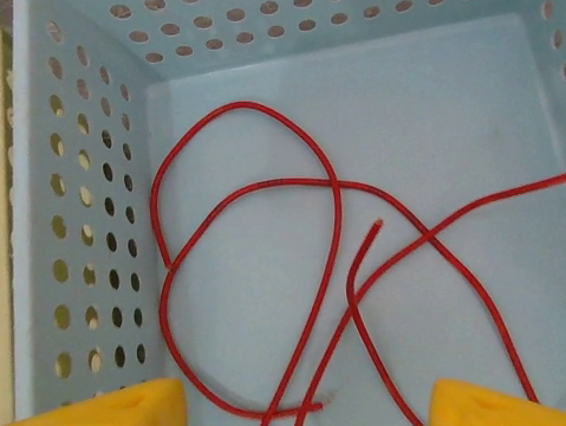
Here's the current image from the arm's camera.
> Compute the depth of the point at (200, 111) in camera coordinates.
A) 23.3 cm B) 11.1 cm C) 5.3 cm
A
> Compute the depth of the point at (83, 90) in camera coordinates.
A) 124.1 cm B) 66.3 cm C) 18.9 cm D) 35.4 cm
C
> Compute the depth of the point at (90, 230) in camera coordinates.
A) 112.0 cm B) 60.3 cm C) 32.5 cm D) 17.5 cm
D
